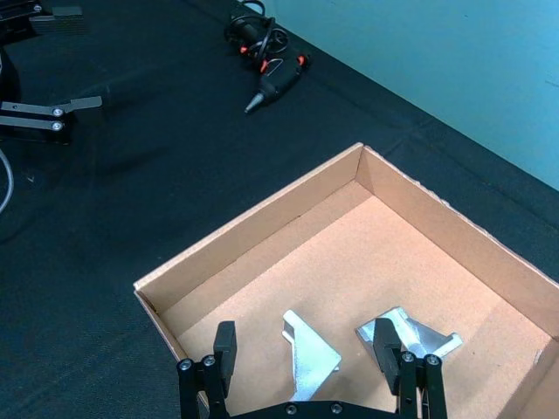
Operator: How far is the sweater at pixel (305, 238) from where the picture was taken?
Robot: I'd need a view that shows the sweater, and this one doesn't.
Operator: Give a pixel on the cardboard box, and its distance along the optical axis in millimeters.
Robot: (254, 229), 249 millimetres
